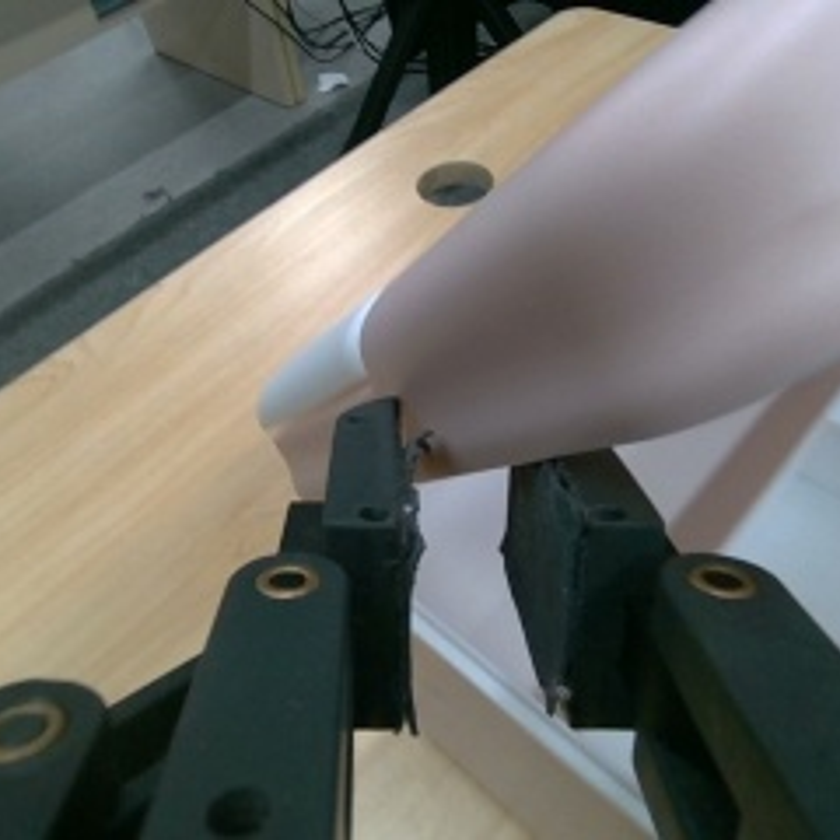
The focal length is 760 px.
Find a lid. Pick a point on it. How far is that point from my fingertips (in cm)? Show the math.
Where the fingertips would meet: pixel (443, 470), depth ~ 11.4 cm
Lid: pixel (719, 225), depth ~ 6.7 cm
Forward = object depth - fingertip depth = 6.7 - 11.4 = -4.7 cm
Right of the fingertips ~ 2.1 cm
Down from the fingertips ~ -2.5 cm
Total distance = sqrt(forward**2 + right**2 + down**2) = sqrt((-4.7)**2 + 2.1**2 + (-2.5)**2) = 5.7 cm
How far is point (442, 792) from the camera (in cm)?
26.4
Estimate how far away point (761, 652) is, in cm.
6.0
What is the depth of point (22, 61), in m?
1.272
